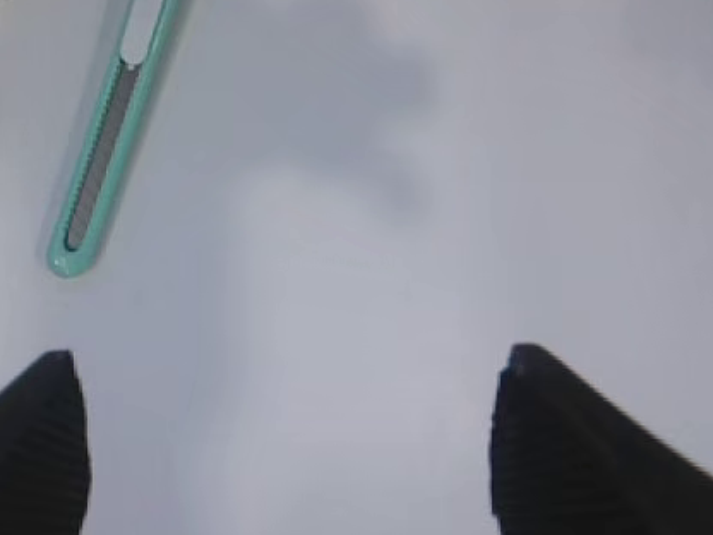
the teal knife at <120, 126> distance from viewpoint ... 28 cm
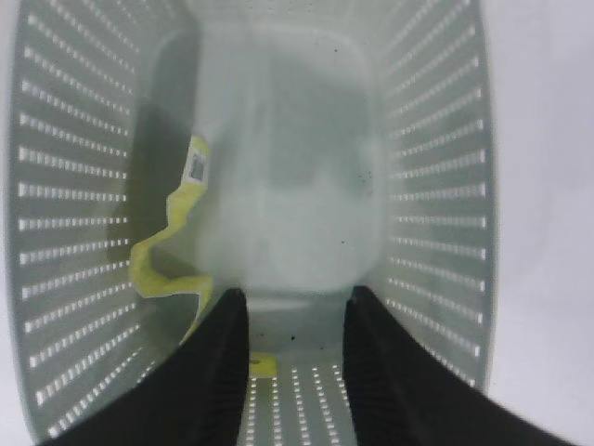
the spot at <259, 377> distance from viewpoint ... 22 cm
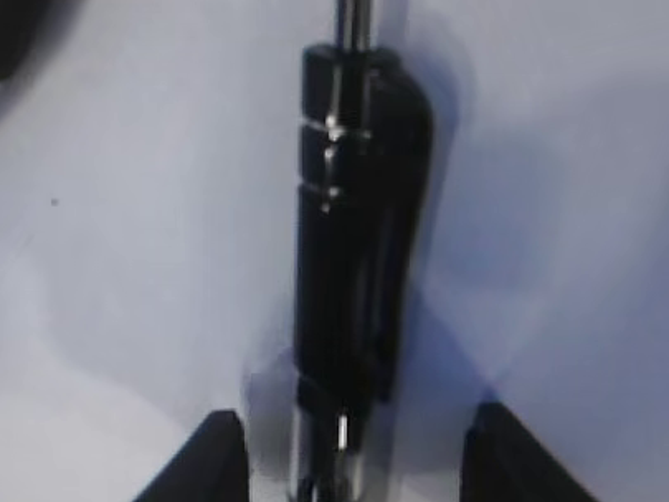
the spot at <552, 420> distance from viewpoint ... 12 cm
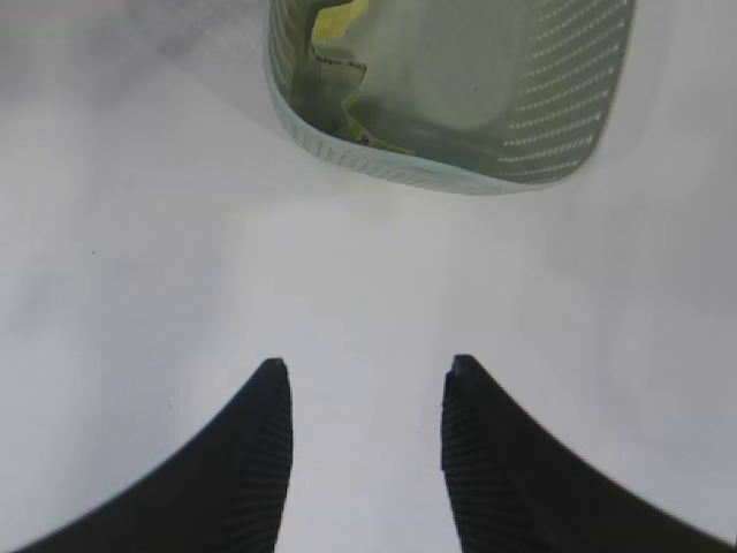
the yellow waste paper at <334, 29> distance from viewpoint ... 31 cm
